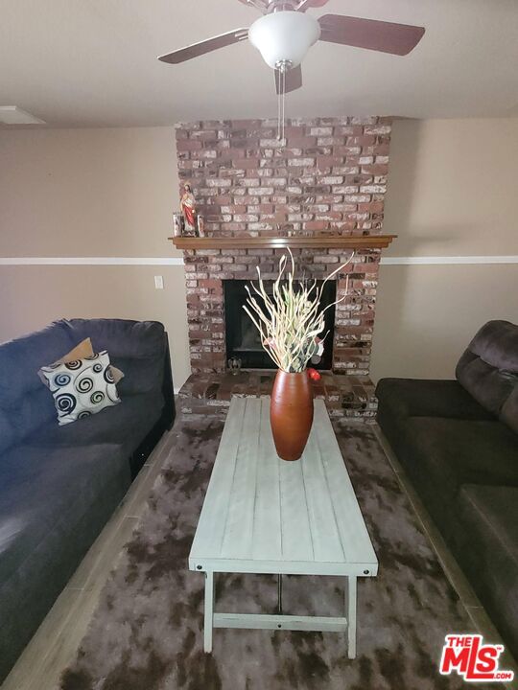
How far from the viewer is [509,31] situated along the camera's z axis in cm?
162

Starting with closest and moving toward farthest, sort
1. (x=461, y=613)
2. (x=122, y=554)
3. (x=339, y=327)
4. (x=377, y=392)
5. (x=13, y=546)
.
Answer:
(x=13, y=546), (x=461, y=613), (x=122, y=554), (x=377, y=392), (x=339, y=327)

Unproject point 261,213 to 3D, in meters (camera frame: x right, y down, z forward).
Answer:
(0.02, -1.14, 3.04)

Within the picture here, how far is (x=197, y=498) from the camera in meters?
2.06

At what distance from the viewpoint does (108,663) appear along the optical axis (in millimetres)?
1254

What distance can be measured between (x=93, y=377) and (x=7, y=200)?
239 centimetres

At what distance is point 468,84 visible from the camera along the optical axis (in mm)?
2207

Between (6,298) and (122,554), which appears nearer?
(122,554)

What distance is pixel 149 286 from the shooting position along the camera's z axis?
3.45 m

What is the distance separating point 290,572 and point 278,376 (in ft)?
2.41

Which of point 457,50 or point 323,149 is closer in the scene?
point 457,50

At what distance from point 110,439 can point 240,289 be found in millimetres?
1800

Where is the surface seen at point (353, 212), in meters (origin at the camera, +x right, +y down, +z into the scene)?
(0.80, -1.13, 2.98)

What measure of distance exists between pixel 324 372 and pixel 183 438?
4.68 ft

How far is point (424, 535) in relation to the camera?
5.94ft

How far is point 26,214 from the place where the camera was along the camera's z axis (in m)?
3.37

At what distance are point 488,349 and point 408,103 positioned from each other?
1.82 m

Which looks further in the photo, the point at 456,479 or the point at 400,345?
the point at 400,345

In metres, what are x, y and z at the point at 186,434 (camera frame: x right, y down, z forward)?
(-0.56, 0.70, 2.73)

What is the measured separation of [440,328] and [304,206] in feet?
5.68

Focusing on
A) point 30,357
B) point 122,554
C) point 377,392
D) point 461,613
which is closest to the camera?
point 461,613

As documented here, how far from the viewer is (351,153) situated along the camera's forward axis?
9.39ft

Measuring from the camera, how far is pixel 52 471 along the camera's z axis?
1607 millimetres
